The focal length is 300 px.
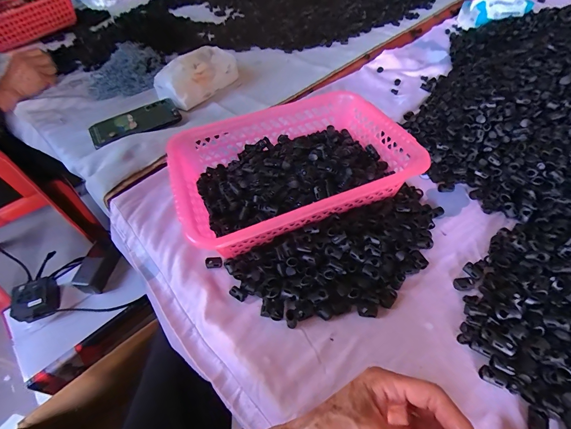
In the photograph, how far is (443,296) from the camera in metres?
0.326

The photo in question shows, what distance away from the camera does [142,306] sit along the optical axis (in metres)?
0.688

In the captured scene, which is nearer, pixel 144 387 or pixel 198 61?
pixel 144 387

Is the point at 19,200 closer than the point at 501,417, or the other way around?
the point at 501,417

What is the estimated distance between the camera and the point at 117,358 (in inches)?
25.44

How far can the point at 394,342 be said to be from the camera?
0.299 meters

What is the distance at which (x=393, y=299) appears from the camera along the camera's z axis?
12.66 inches

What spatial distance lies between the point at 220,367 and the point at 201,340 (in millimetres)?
37

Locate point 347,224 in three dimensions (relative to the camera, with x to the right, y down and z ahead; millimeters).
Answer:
(76, 12, 369)

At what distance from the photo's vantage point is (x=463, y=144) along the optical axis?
1.474ft

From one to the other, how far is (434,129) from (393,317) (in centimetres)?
32.6

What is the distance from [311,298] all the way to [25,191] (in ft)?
2.515

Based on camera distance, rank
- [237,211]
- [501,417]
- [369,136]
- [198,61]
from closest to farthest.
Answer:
[501,417], [237,211], [369,136], [198,61]

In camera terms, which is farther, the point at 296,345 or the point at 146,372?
the point at 146,372

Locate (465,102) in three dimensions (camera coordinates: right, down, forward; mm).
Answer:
(295, -184, 488)

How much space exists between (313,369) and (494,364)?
0.167 meters

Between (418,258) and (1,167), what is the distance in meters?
0.839

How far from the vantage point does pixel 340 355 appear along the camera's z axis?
291mm

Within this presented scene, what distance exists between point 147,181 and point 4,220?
580 millimetres

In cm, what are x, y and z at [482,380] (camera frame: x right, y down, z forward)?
(17.9, 15.1, 27.1)

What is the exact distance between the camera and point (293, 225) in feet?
1.188

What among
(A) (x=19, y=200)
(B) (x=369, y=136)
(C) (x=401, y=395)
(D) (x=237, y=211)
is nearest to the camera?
(C) (x=401, y=395)

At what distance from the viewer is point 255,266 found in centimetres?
35.4
